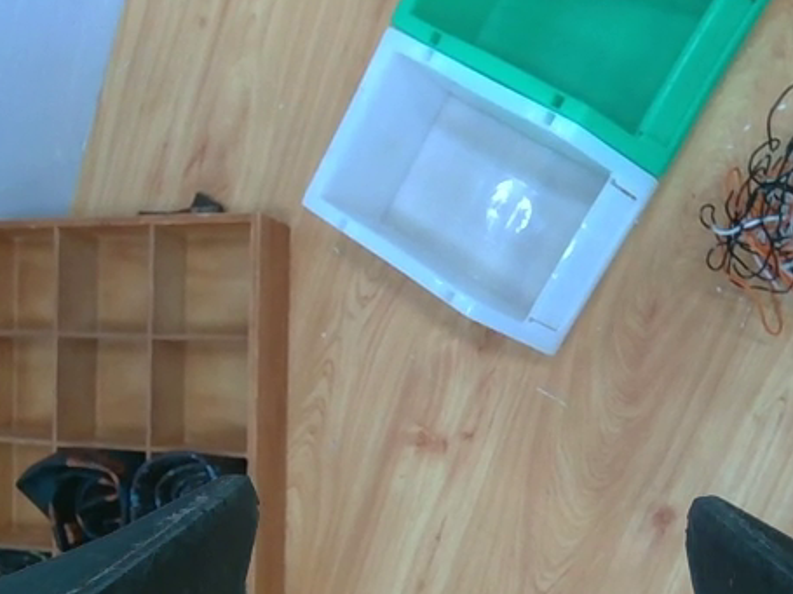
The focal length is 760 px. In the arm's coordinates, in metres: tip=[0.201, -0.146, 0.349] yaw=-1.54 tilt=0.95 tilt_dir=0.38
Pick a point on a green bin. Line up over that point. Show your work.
Green bin: pixel (609, 47)
Where the gripper would land: (717, 438)
Error right in the picture: about -0.070 m
Error up in the picture: about 0.244 m
Picture right, in the arm's axes = (cos(yaw), sin(yaw)) = (cos(-1.54), sin(-1.54)) = (0.031, -1.000)
Picture up, in the arm's axes = (-sin(yaw), cos(yaw)) = (1.000, 0.031)
Move = error right * picture right + error up * picture up = -0.070 * (0.031, -1.000) + 0.244 * (1.000, 0.031) = (0.242, 0.078) m
Target = tip + move = (0.201, -0.146) + (0.242, 0.078) = (0.443, -0.068) m
Length of the move = sqrt(0.242^2 + 0.078^2) = 0.254 m
Already lined up (within 0.02 m)? 0.254 >= 0.02, so no
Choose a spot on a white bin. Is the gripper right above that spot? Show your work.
White bin: pixel (466, 182)
Where the gripper would land: (717, 438)
Error right in the picture: about -0.168 m
Error up in the picture: about 0.169 m
Picture right, in the arm's axes = (cos(yaw), sin(yaw)) = (cos(-1.54), sin(-1.54)) = (0.031, -1.000)
Picture up, in the arm's axes = (-sin(yaw), cos(yaw)) = (1.000, 0.031)
Move = error right * picture right + error up * picture up = -0.168 * (0.031, -1.000) + 0.169 * (1.000, 0.031) = (0.164, 0.173) m
Target = tip + move = (0.201, -0.146) + (0.164, 0.173) = (0.365, 0.027) m
Length of the move = sqrt(0.164^2 + 0.173^2) = 0.238 m
Lined up (within 0.02 m)? 0.238 >= 0.02, so no
